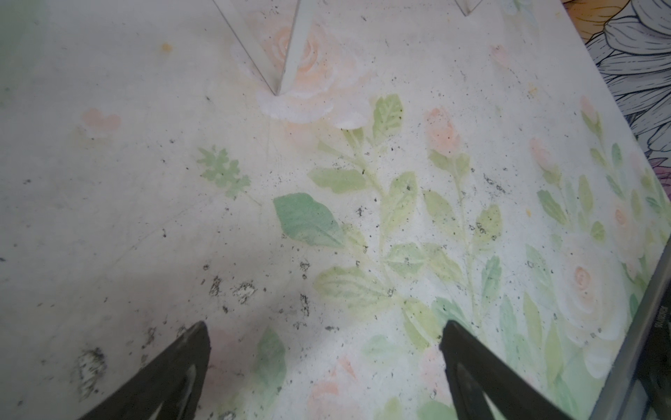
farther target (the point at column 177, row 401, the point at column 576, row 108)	The point at column 576, row 108
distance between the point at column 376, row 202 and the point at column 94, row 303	0.169 m
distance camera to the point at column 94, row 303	0.111 m
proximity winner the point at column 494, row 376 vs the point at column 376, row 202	The point at column 494, row 376
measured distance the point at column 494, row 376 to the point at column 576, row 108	0.465 m
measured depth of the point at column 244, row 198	0.147 m
